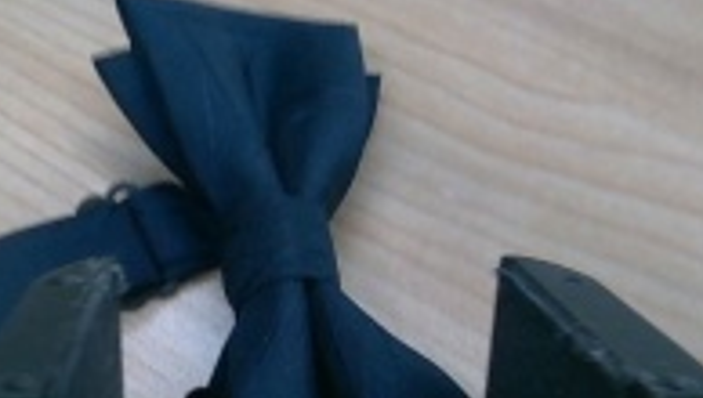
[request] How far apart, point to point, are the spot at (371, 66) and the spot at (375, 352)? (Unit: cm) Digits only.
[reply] 8.8
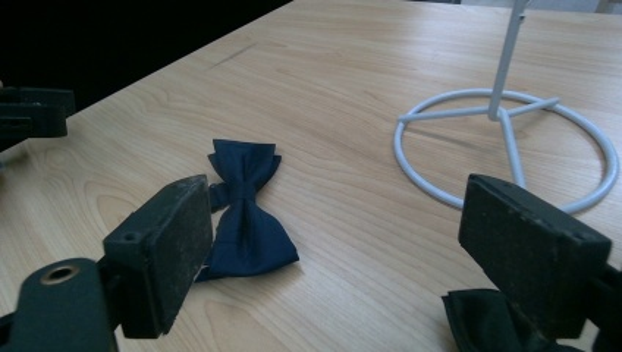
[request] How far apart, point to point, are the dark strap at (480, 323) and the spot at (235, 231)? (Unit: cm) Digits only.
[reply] 12.7
